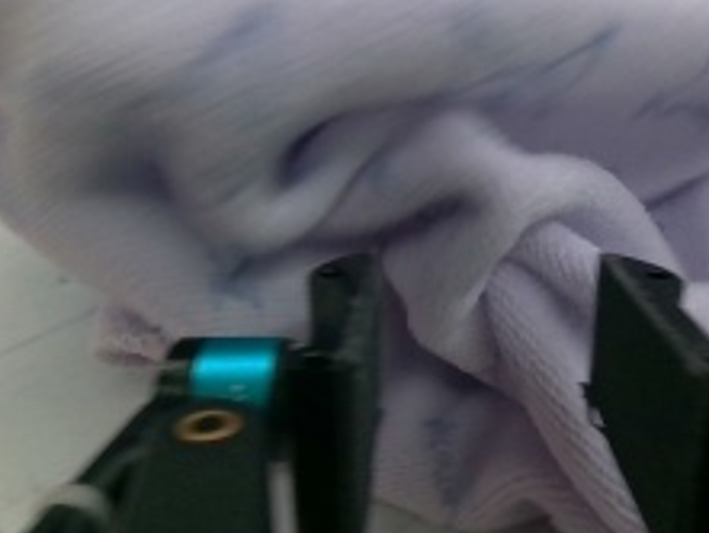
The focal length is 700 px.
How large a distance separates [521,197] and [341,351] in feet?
0.18

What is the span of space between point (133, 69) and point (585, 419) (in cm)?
8.0

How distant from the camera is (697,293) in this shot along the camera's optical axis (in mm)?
171

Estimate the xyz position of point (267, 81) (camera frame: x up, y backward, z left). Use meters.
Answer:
(0.025, -0.096, 0.011)

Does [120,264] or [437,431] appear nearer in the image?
[120,264]

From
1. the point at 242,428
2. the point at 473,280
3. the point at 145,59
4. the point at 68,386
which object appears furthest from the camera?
the point at 68,386

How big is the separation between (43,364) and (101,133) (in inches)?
2.87

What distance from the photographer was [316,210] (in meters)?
0.12

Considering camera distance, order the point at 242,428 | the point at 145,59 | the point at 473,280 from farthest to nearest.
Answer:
the point at 473,280 > the point at 145,59 > the point at 242,428

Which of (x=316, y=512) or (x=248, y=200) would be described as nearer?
(x=316, y=512)

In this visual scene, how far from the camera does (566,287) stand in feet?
0.38

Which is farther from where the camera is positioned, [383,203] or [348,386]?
[383,203]

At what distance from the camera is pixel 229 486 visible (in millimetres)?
61

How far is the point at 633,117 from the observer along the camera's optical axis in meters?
0.14

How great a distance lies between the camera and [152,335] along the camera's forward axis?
128 millimetres

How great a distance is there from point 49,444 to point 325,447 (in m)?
0.09

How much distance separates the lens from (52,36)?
89mm

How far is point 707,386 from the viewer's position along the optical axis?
7.0 centimetres

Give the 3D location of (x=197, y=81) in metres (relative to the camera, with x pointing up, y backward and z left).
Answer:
(0.024, -0.093, 0.020)

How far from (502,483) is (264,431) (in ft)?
0.21

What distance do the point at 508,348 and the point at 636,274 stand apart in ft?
0.10

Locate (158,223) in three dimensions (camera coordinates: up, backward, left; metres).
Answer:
(0.007, -0.108, 0.029)

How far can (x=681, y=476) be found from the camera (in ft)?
0.24
